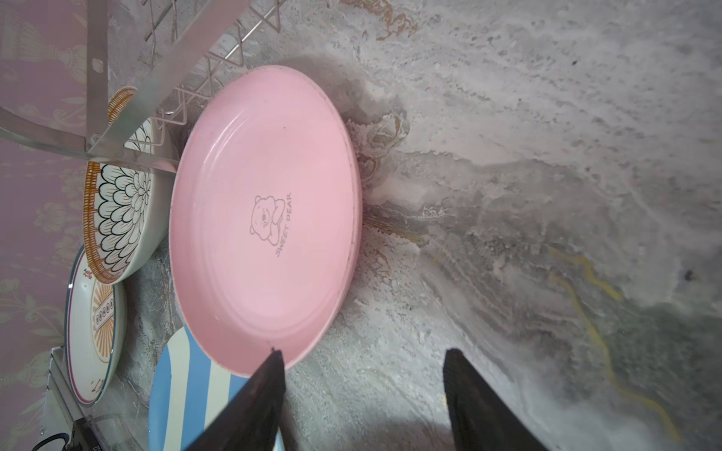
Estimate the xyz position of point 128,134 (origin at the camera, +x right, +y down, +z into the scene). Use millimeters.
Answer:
(-159, -54, 171)

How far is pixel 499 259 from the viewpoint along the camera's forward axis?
12.2 centimetres

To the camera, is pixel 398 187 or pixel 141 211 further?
pixel 141 211

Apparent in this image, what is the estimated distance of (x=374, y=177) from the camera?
160mm

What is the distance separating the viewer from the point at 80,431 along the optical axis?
0.367m

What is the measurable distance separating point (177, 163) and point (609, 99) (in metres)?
0.306

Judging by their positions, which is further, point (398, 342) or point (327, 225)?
point (327, 225)

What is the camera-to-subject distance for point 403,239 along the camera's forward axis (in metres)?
0.147

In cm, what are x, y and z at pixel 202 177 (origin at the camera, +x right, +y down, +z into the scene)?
(-15.0, -3.7, 23.8)

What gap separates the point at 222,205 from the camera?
23.6 centimetres

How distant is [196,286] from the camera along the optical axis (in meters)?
0.224

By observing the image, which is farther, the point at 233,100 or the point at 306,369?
the point at 233,100

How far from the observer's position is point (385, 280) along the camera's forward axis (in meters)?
0.152

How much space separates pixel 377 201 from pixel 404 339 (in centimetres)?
7.7

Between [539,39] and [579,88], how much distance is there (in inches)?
1.17

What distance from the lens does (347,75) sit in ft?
0.576

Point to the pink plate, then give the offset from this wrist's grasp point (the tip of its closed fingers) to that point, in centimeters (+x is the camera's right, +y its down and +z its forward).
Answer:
(265, 218), offset (-7.9, -5.2, 11.4)

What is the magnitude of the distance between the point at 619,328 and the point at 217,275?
266 mm
